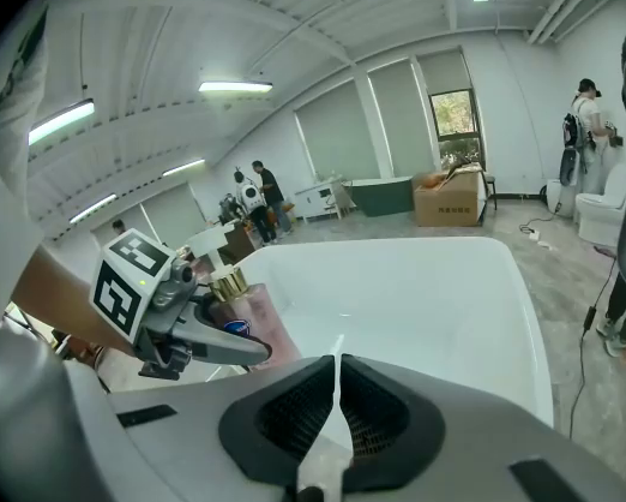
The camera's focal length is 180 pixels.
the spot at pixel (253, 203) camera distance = 309.8 centimeters
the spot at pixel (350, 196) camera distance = 311.8 centimeters
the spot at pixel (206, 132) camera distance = 364.1 centimeters
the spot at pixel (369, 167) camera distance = 344.2 centimeters
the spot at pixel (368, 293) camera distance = 94.7 centimeters
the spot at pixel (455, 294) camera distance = 60.5 centimeters
